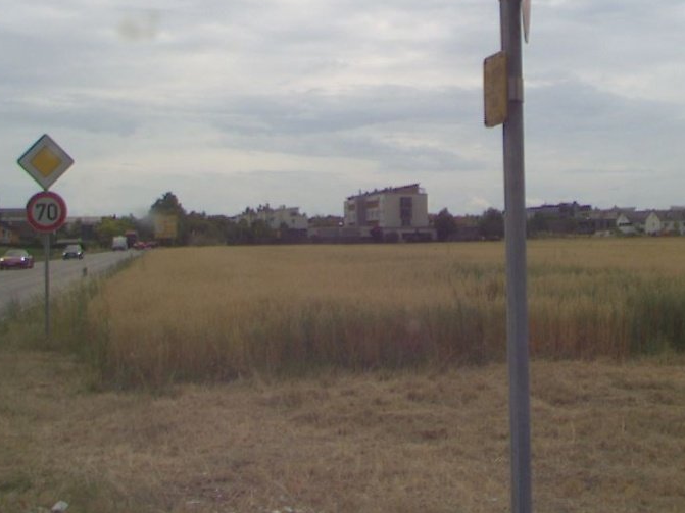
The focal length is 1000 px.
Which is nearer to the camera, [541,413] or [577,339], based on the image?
[541,413]

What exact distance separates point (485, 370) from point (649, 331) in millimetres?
2813

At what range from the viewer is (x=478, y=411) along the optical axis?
916cm

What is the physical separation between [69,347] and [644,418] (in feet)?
29.4

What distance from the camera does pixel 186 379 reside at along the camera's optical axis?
11.6 meters

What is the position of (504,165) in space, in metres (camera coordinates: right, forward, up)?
(0.47, 2.85, 0.25)

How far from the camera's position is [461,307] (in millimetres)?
12943

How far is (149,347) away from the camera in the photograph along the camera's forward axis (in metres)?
12.3

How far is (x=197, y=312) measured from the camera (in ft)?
45.2

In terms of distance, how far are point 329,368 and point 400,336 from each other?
4.80 feet

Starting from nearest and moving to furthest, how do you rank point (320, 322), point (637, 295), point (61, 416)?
point (61, 416)
point (320, 322)
point (637, 295)

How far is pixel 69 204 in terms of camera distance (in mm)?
14920

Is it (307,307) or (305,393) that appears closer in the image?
(305,393)

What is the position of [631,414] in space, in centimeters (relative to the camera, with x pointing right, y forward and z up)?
(264, 905, -138)

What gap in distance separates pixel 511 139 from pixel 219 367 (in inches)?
380

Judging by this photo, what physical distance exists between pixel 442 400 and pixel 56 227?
7655mm

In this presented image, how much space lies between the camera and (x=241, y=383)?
10885mm

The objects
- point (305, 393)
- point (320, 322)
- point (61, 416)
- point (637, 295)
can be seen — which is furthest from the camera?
point (637, 295)

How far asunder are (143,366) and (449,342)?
12.4 feet

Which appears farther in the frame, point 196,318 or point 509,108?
point 196,318

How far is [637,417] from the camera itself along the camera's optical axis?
28.4 ft

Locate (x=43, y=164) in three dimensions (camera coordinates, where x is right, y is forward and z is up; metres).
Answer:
(-4.45, 15.12, 1.33)

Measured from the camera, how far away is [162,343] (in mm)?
12255
